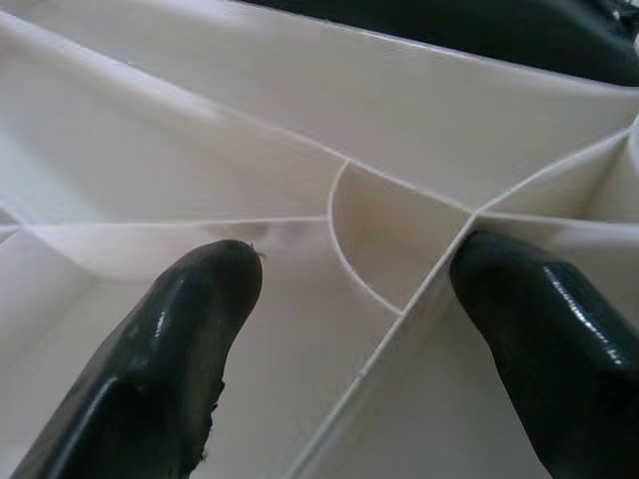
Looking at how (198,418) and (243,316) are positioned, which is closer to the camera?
(198,418)

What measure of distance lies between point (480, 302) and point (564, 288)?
0.066 feet

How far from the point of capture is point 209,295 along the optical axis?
7.5 centimetres

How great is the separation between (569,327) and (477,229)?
4.4 cm

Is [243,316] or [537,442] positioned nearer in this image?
[537,442]

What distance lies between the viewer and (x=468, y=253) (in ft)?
0.285

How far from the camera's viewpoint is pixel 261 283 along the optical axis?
10.5cm

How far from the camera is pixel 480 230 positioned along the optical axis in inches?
4.00

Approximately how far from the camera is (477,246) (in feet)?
0.280

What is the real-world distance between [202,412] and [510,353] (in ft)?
0.186

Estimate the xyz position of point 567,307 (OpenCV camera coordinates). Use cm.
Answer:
(3.9, 1.1, 6.4)

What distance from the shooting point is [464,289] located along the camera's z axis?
9.0 cm

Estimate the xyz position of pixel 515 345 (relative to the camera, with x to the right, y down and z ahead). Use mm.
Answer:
(35, 19, 74)

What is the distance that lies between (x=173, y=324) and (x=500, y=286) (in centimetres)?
5.9

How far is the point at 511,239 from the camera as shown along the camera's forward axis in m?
0.084

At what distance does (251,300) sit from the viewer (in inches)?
3.91

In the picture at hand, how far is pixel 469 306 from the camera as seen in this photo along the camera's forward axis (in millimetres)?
90

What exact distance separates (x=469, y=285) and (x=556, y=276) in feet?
0.070

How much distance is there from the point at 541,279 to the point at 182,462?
0.066m

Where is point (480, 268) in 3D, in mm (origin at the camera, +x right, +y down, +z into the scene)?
(32, 6, 83)
